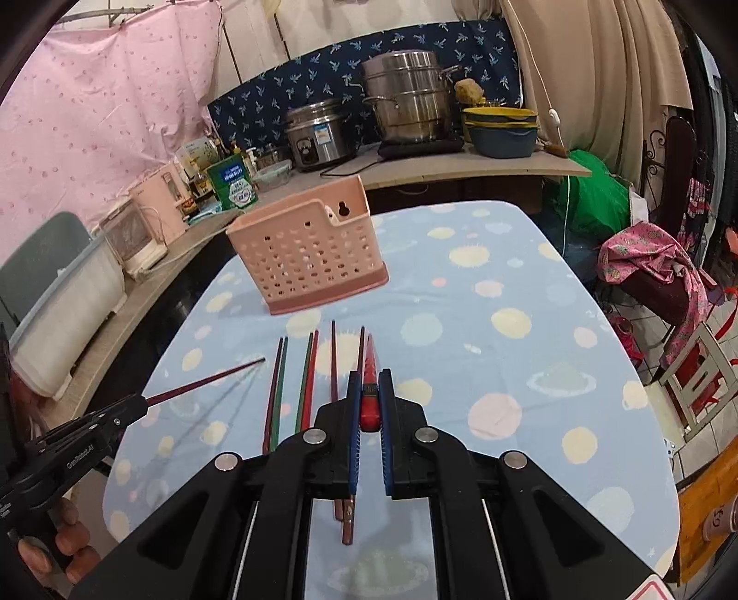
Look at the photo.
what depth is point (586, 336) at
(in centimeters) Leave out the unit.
24.9

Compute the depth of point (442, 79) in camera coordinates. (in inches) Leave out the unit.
26.0

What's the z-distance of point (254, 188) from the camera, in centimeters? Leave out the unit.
85.0

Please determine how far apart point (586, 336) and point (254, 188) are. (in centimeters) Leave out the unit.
97.8

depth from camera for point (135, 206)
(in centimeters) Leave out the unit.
60.6

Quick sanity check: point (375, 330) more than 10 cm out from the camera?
Yes

